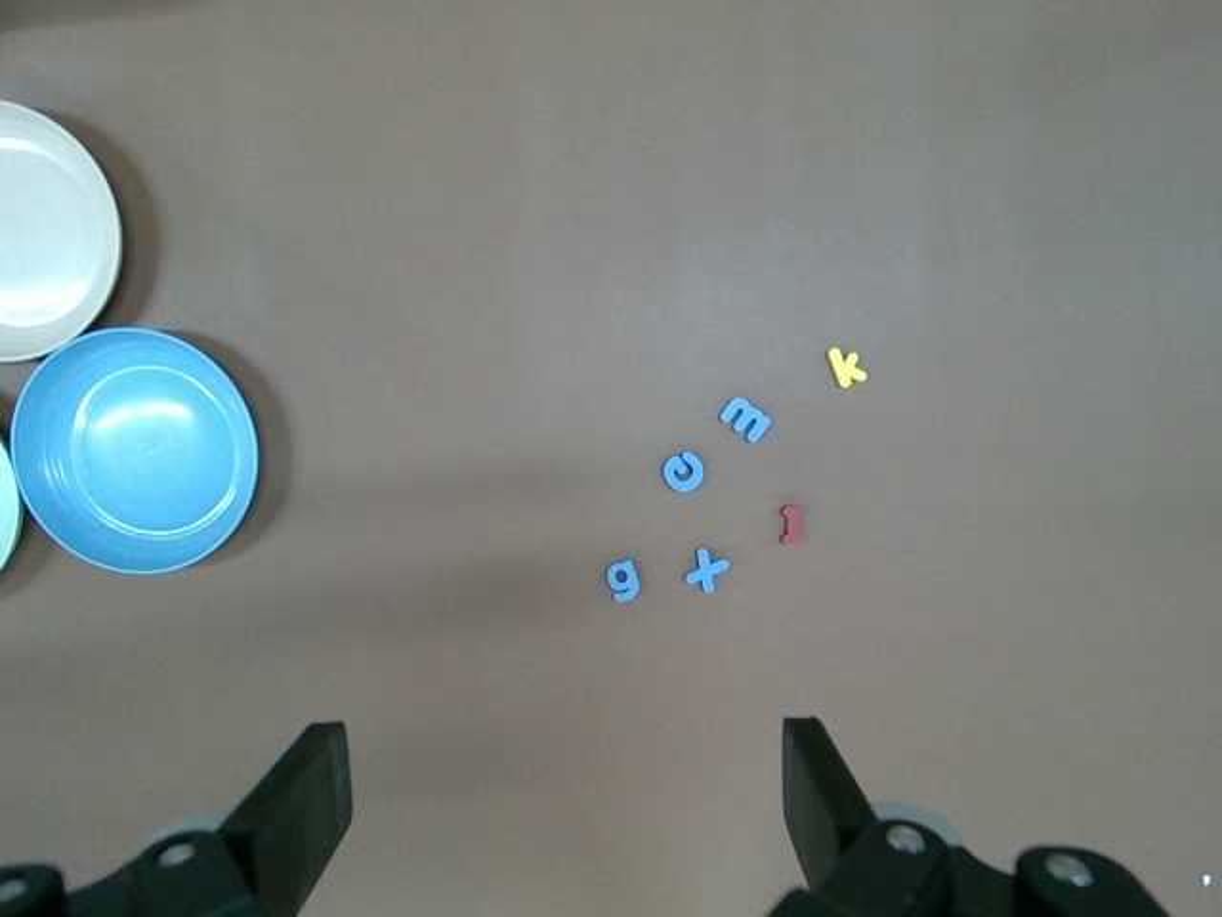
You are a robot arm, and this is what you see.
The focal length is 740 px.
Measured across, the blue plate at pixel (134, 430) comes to 7.7 inches.
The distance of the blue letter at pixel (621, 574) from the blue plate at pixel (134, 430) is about 16.6 inches.
